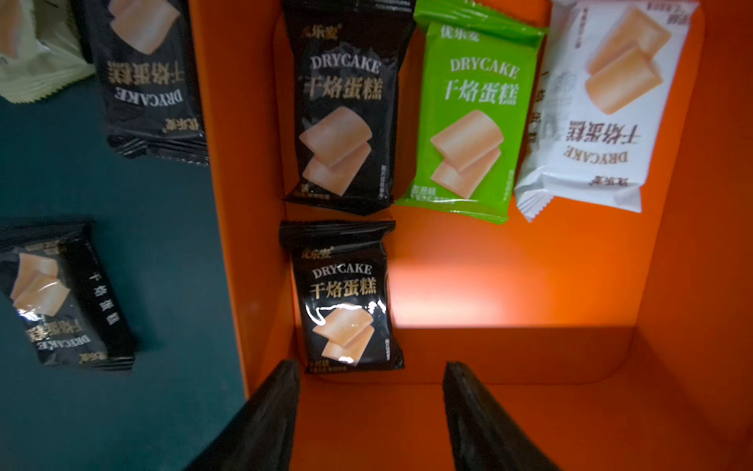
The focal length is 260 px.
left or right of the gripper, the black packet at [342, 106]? Left.
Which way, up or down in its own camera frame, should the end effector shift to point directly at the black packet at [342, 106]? Up.
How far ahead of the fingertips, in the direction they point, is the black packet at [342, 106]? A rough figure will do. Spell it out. Fifty-two millimetres.
